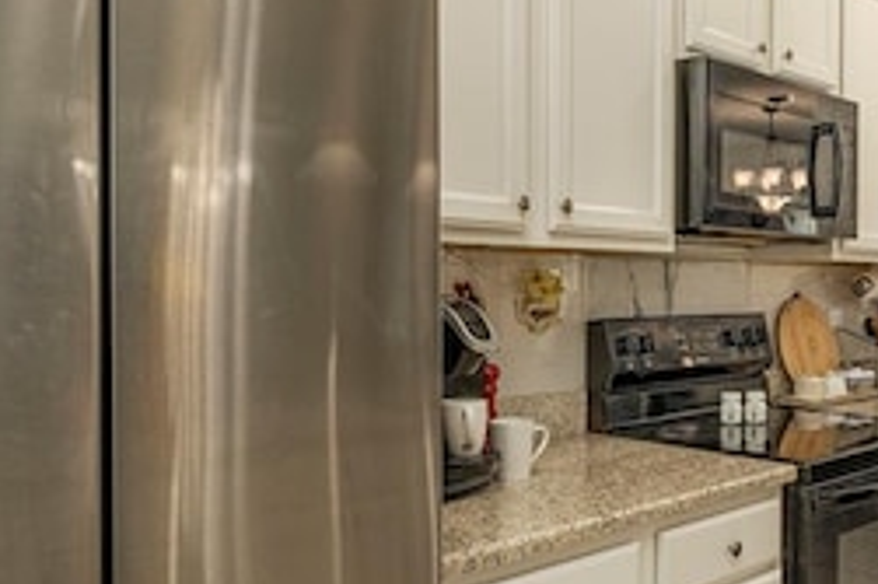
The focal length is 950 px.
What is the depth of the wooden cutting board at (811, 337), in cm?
318.1
